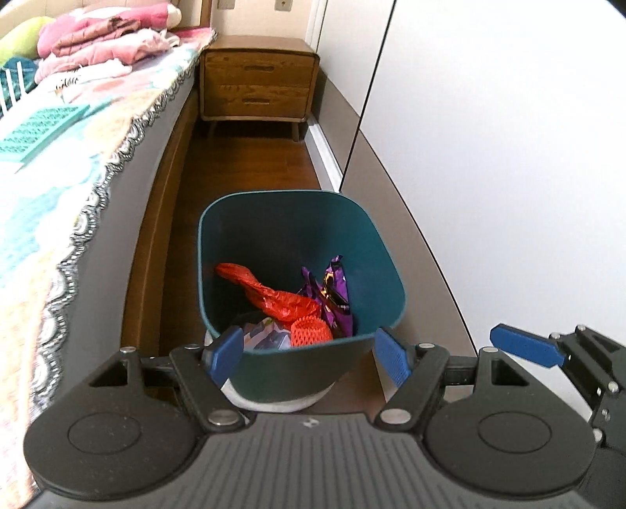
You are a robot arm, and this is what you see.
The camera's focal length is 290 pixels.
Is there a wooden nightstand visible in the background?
Yes, there is.
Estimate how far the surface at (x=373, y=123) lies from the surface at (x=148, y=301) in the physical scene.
About 69.6 centimeters.
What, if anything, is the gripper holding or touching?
The gripper appears to be positioned at the near rim of the dark teal bin, with its blue-padded fingers on either side, although firm contact cannot be confirmed.
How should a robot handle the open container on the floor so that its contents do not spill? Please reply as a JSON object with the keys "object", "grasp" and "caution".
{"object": "open teal bin", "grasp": "grip the rim firmly", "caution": "keep it upright and move it slowly so that the contents stay inside"}
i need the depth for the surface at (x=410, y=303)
About 61.0 centimeters.
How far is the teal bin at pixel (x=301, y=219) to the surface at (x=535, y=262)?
About 34.7 centimeters.
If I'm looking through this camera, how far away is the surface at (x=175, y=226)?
About 92.9 centimeters.
